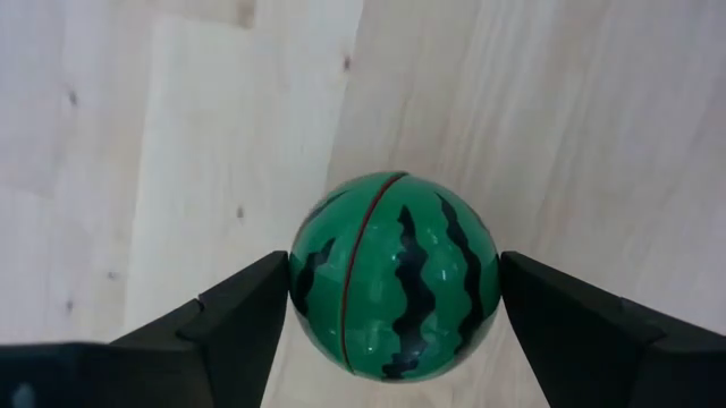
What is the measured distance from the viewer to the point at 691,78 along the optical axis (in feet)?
0.46

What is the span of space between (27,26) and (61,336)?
0.17m

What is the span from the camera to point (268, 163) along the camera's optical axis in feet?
0.57

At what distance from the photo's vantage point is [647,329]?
0.06 m

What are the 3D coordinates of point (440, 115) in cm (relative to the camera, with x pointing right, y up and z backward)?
(3.2, 4.0, -15.8)

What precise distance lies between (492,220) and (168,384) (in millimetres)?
140

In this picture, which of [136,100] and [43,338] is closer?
[136,100]

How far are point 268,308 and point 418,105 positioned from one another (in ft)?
0.36

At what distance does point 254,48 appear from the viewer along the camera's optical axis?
16.5 centimetres

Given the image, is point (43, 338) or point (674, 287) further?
point (43, 338)

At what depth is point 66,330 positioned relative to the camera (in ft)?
0.68

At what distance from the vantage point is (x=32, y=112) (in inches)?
7.39

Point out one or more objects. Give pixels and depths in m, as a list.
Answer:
- dark-green striped ball (395, 275): 0.088 m

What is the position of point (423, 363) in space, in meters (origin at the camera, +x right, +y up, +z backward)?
(0.015, -0.039, -0.092)

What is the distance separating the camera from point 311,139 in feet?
0.55

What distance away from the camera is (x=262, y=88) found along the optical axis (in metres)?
0.17

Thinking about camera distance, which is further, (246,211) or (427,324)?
(246,211)

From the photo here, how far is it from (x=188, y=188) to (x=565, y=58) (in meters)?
0.18
